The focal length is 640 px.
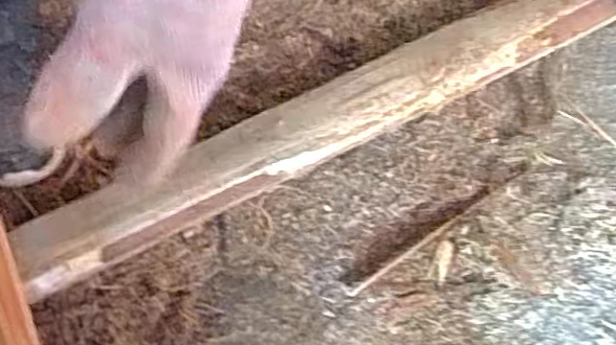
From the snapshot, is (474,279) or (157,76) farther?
(474,279)

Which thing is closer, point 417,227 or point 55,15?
point 417,227

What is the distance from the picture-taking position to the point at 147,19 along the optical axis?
0.26m

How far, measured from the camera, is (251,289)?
1.722 feet

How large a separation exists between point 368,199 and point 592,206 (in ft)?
0.61

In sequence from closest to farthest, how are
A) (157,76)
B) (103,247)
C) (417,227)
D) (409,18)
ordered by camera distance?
(157,76)
(103,247)
(417,227)
(409,18)

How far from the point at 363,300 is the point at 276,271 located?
7.5 cm

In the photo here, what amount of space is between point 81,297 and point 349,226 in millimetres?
224

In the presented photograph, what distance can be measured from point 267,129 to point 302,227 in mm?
88

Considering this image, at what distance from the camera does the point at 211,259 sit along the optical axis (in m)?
0.53

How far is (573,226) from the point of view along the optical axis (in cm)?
53.3

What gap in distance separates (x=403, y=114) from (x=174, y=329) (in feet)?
0.84

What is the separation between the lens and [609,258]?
527mm

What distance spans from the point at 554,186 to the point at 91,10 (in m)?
0.42

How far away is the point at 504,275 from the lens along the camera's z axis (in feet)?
1.70

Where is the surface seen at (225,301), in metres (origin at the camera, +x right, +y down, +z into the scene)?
(-0.066, 0.104, 0.520)

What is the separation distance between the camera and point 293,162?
513 millimetres

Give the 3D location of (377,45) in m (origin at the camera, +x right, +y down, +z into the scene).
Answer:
(0.064, -0.117, 0.595)

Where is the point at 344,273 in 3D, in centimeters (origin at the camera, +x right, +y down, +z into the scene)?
(2.9, 8.2, 52.4)

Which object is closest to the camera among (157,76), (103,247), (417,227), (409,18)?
(157,76)

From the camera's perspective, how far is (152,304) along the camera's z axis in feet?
1.68

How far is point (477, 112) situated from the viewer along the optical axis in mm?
571

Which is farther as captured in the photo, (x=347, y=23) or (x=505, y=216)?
(x=347, y=23)
